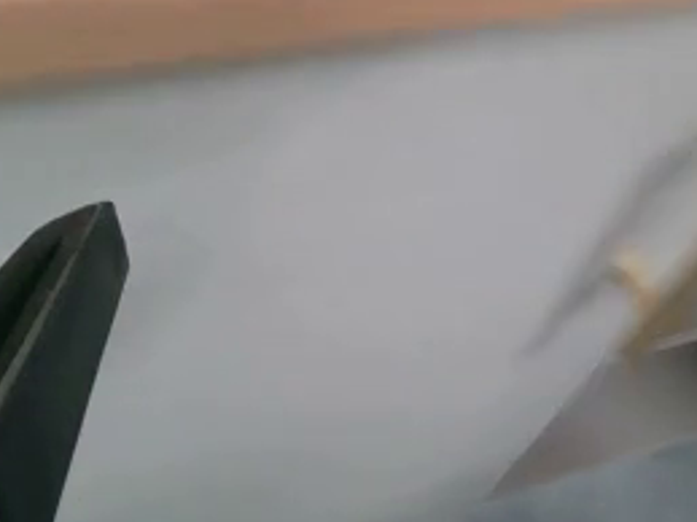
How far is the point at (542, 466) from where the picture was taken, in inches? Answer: Around 30.6 inches.
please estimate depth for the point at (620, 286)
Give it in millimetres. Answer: 374 millimetres from the camera.
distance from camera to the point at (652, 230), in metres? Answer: Depth: 0.330 metres.
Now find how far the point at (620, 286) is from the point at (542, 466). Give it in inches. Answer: Roughly 17.4 inches.
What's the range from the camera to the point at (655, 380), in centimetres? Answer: Approximately 84.0 centimetres.
